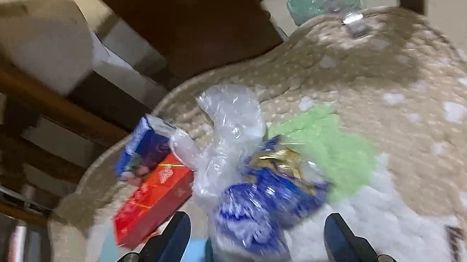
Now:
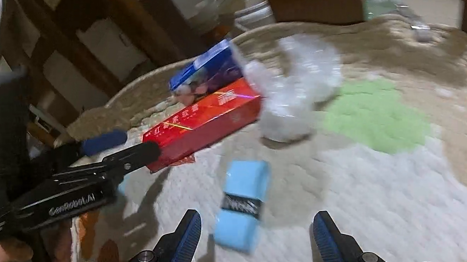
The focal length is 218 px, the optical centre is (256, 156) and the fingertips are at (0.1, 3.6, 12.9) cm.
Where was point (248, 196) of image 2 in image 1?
out of view
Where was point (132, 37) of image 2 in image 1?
[75, 132]
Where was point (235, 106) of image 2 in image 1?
[174, 182]
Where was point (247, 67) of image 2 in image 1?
[172, 140]
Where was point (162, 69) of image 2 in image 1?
[109, 153]
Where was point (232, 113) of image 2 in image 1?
[175, 188]
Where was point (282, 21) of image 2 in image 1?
[195, 76]
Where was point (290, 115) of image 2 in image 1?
[213, 195]
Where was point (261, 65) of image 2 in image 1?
[184, 135]
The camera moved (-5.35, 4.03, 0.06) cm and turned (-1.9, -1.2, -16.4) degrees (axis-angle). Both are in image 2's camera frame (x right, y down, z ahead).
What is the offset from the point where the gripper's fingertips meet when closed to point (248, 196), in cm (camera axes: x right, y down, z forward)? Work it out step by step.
Match in image 1: out of view, so can't triangulate
Estimated depth: about 14.0 cm
Right of the camera = (x - centre x) * depth / focal length = (248 - 256) * 14.0 / 218 = -0.5 cm
Down from the camera = (y - centre y) * depth / focal length = (196 - 156) * 14.0 / 218 = 2.6 cm
Offset = (right, down, depth) - fingertips = (-0.5, 2.6, 14.0) - (0.1, 3.6, 12.9) = (-0.6, -1.0, 1.1) cm
Between the fingers? maybe
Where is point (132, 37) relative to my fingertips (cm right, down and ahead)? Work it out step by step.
Match in image 1: (75, 132)
Lens distortion: too large to triangulate
Estimated depth: about 18.9 cm
Right of the camera: about -13.9 cm
Down from the camera: about -13.5 cm
Offset = (right, down, depth) - fingertips = (-13.9, -13.5, 18.9) - (0.1, 3.6, 12.9) = (-14.0, -17.1, 6.0) cm
Between the fingers? no
